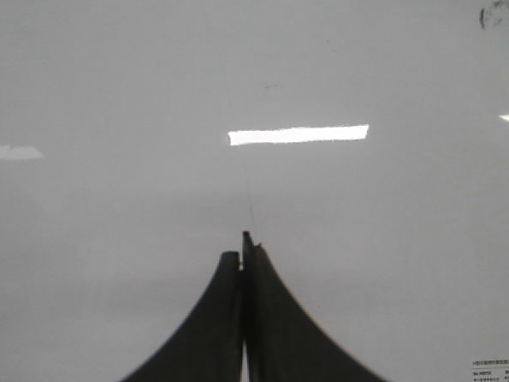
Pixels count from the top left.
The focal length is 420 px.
**Question:** At which pixel can you see a small printed label, and how far away, in m?
**Answer:** (x=493, y=369), 0.28m

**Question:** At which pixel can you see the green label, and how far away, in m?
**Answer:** No green label in view, so I can't say.

